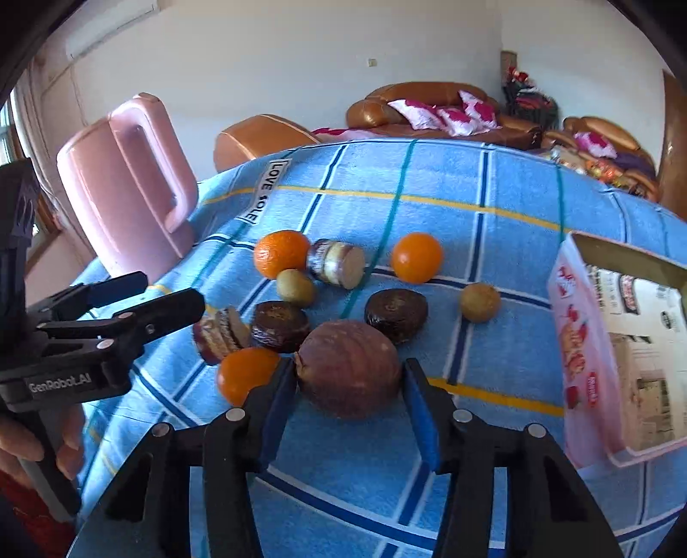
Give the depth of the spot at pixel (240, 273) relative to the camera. Looks like 0.222 meters.
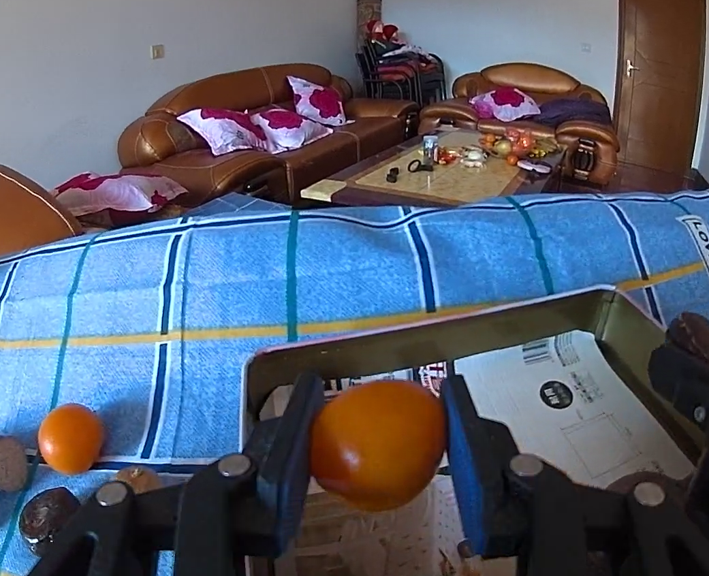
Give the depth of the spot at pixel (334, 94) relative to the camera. Looks like 2.983 meters.
